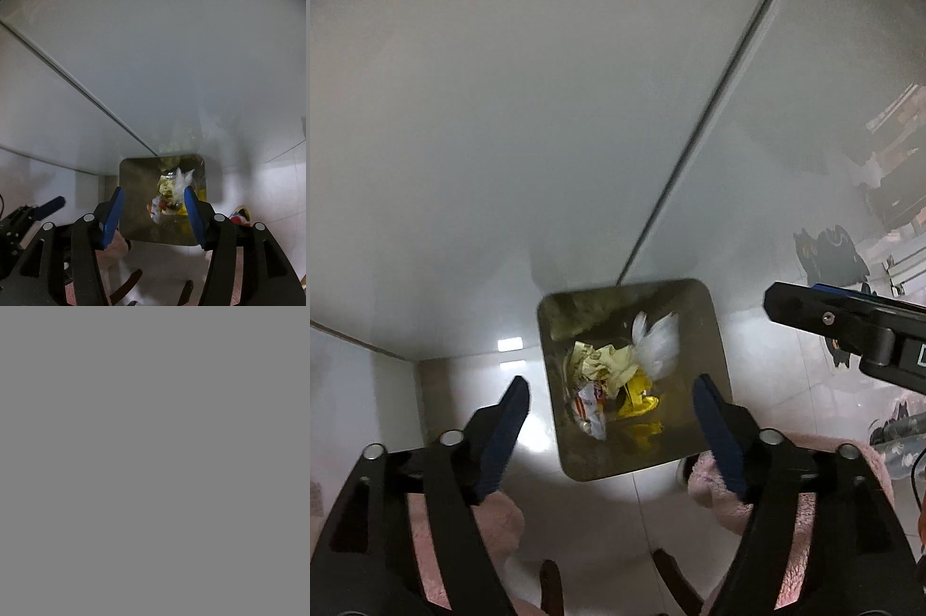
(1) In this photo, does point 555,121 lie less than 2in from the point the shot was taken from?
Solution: No.
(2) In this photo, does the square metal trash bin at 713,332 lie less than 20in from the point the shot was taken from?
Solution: Yes.
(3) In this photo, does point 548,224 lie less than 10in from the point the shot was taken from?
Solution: Yes.
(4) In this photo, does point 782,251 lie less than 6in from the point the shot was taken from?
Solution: No.
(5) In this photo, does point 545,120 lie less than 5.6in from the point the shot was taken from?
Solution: Yes.
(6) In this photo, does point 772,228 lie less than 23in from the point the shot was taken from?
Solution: Yes.
